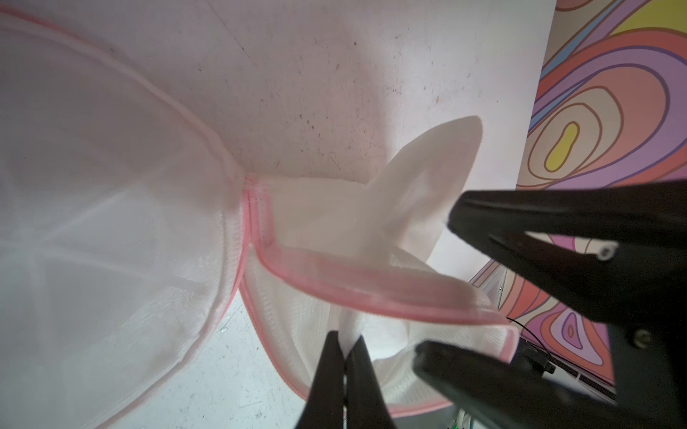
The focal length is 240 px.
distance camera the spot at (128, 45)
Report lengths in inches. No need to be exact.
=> About 4 in from the camera.
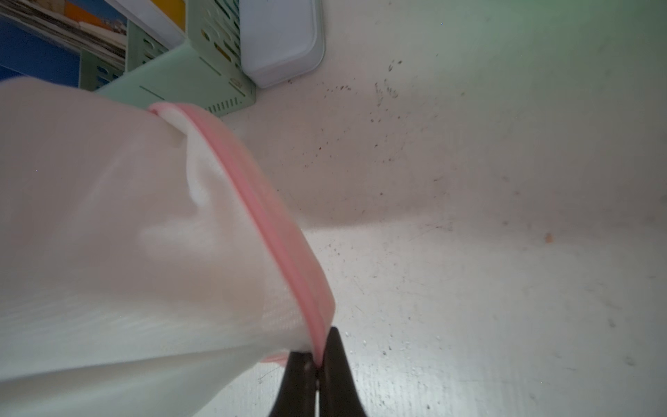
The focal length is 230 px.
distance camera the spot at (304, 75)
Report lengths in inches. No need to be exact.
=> About 10 in from the camera.
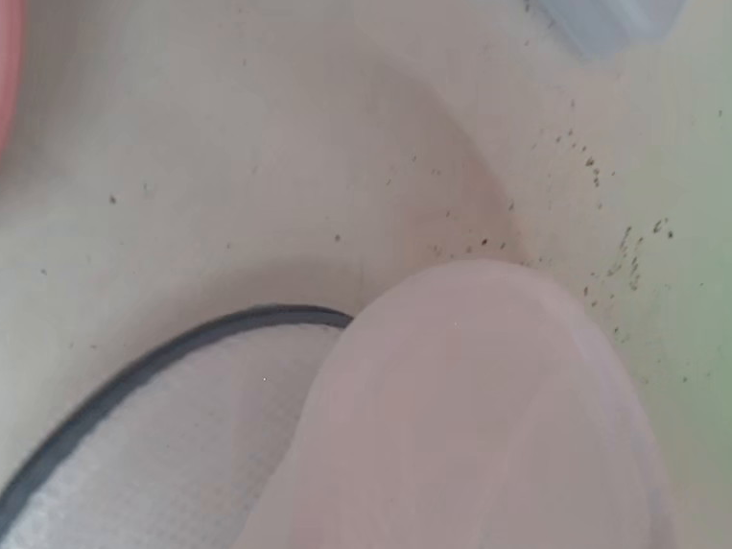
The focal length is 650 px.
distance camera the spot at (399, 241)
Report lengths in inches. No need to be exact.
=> About 9 in from the camera.
